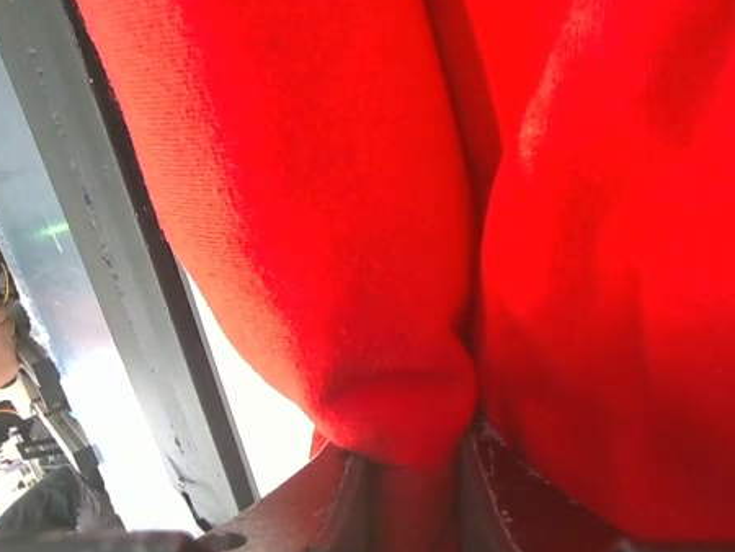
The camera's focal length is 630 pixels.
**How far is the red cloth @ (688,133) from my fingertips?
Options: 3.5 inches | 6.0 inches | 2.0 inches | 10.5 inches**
3.5 inches

